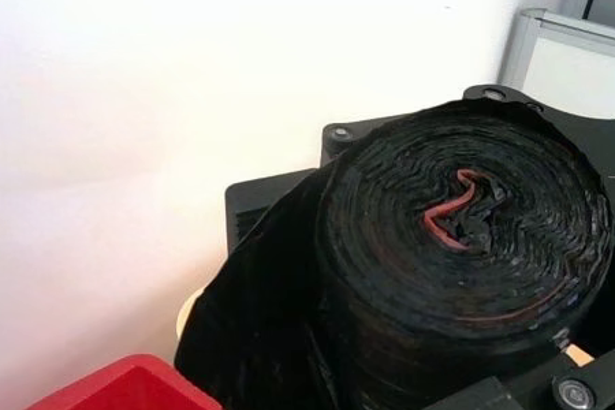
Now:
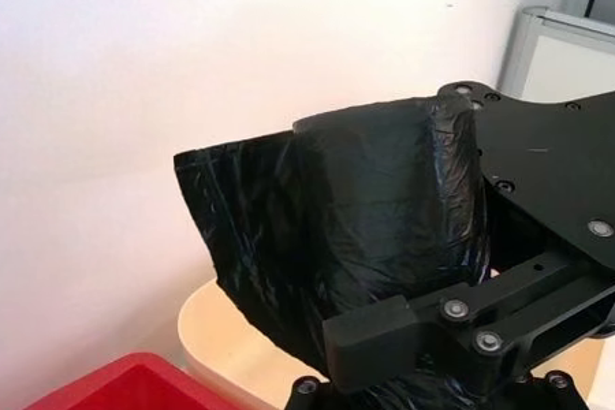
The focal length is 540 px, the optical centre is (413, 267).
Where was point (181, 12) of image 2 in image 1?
[179, 16]
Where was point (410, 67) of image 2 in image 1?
[409, 69]
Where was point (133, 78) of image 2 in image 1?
[132, 81]
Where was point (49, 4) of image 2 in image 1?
[49, 8]
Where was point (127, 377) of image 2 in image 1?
[126, 379]
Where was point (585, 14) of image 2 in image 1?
[583, 15]
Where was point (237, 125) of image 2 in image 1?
[235, 127]
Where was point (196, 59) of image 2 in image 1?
[194, 62]
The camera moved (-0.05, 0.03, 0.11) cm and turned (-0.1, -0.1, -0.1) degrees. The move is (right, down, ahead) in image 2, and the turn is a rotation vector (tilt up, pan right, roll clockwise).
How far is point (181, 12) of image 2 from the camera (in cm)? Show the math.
Same point in image 1: (179, 16)
Lens distortion: small
Without the rotation = (179, 16) rotated by (0.1, 0.1, 0.1) degrees = (180, 15)
Parallax in y = 15 - 12 = 3 px, too small to triangulate
Estimated depth ≈ 29.5 cm
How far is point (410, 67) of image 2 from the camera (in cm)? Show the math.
Same point in image 1: (409, 69)
Lens distortion: small
Without the rotation = (409, 69) rotated by (0.1, 0.1, 0.1) degrees = (410, 68)
Parallax in y = 68 - 67 = 1 px, too small to triangulate
Estimated depth ≈ 57.7 cm
